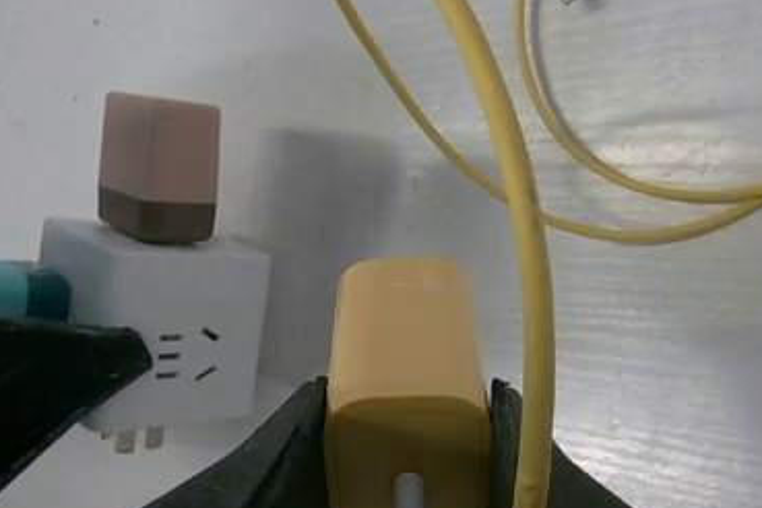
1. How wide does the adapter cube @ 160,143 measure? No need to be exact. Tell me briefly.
Approximately 38 millimeters.
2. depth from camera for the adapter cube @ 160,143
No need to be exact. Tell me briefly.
Around 255 millimeters.
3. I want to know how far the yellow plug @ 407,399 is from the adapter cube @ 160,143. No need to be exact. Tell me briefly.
Around 167 millimeters, point to point.
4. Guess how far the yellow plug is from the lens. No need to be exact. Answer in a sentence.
It's about 125 millimeters away.
